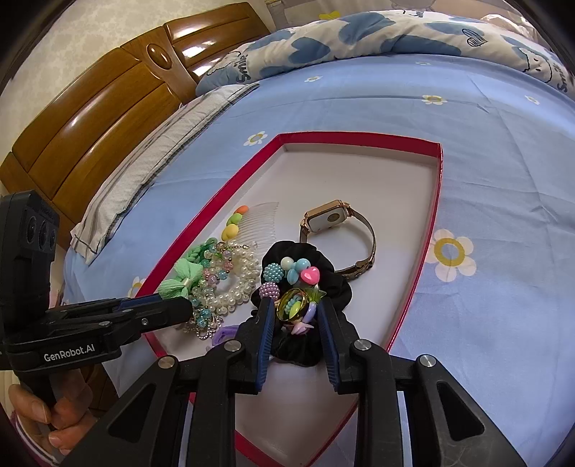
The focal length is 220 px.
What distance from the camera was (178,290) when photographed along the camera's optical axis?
150 mm

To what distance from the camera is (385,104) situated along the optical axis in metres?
0.278

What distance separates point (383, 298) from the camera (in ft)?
0.437

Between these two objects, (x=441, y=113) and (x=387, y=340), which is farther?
(x=441, y=113)

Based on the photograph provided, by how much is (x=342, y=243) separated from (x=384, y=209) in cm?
4.8

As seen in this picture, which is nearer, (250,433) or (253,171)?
(250,433)

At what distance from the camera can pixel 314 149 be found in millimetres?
260

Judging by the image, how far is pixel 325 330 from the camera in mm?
93

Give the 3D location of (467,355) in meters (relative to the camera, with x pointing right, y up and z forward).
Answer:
(0.105, -0.065, 0.089)

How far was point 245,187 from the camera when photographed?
0.257m

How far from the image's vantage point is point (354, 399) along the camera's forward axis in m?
0.101

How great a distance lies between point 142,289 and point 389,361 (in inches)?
8.65

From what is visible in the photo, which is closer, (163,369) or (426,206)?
(163,369)

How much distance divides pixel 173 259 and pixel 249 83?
2.600 feet

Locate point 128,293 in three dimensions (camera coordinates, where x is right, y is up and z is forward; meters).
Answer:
(-0.216, -0.061, 0.229)

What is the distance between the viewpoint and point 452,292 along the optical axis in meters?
0.116

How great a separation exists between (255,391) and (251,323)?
0.035 metres

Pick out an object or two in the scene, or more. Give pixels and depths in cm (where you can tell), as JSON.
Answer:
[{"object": "gold ring", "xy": [293, 305]}, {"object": "black scrunchie", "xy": [323, 273], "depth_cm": 13.5}, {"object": "gold watch", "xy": [327, 219], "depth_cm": 17.2}]
